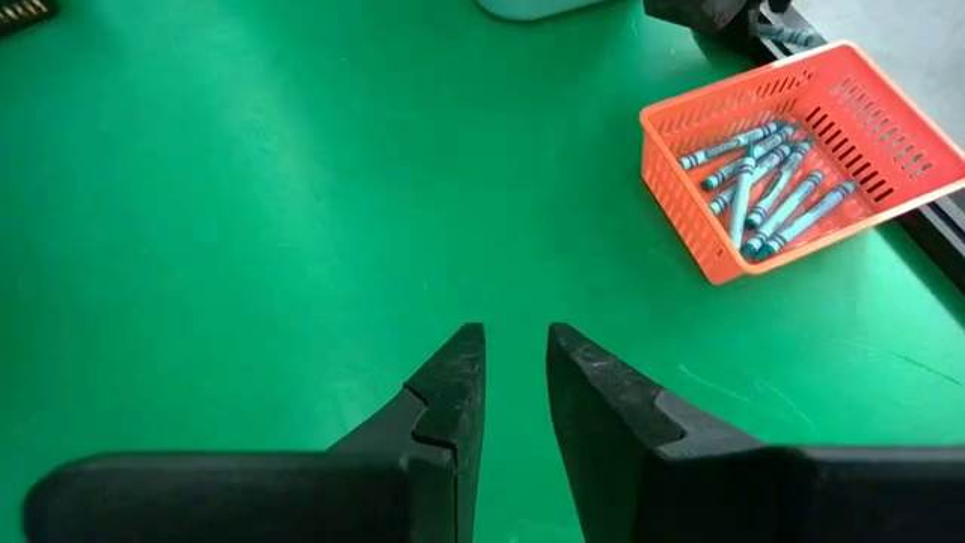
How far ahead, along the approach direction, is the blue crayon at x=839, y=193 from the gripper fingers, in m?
0.212 m
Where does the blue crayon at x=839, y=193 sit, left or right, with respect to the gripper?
right
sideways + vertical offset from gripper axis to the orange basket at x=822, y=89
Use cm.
right: 21.7 cm and up: 5.4 cm
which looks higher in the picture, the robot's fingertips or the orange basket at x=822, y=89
the orange basket at x=822, y=89
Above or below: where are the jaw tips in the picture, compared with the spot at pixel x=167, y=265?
below
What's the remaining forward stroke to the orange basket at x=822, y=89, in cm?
24.7 cm
